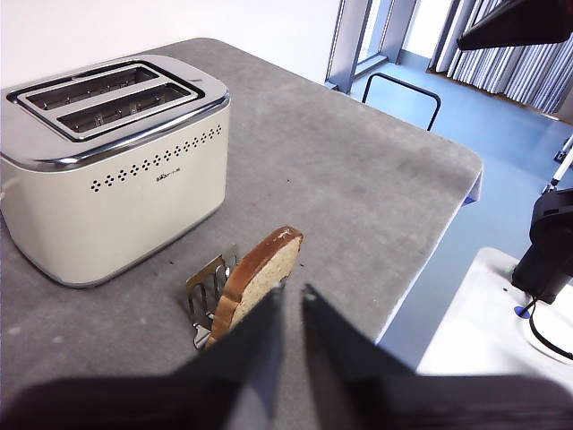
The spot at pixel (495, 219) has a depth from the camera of 212.4cm.
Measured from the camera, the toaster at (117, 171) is 37.9cm away.
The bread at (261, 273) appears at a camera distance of 33.3cm.
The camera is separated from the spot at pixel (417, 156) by 80.2cm.
